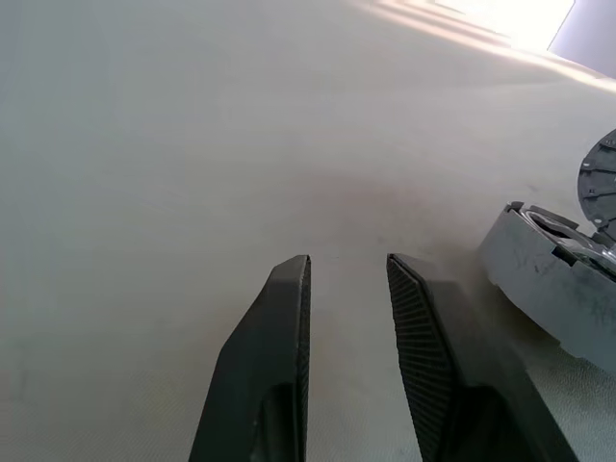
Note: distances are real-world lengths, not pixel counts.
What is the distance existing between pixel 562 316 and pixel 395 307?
0.199 ft

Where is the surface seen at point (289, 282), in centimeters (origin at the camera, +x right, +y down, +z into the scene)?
(-0.4, 1.1, 7.9)

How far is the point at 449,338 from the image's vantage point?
62 mm

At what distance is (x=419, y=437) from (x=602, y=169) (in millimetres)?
134

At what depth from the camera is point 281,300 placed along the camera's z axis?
73 millimetres

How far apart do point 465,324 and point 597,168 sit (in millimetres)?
125

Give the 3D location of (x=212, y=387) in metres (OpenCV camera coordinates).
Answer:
(-0.016, 0.025, 0.061)

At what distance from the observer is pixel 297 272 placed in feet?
0.272

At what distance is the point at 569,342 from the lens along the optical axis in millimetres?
114

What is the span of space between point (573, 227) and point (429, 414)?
12.3 cm

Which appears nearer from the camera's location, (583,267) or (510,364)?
(510,364)

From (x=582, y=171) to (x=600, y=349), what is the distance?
74 mm

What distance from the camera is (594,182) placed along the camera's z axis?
0.146 meters

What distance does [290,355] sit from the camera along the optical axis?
0.062 metres

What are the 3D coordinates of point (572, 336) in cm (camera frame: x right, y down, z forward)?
(8.0, 3.2, 11.4)

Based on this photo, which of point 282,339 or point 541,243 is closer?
point 282,339

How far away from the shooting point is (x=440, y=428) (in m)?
0.062

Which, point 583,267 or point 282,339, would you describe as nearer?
point 282,339

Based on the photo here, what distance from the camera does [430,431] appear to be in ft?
0.216

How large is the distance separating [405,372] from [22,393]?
102 millimetres

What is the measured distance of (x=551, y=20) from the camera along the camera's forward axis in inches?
38.45
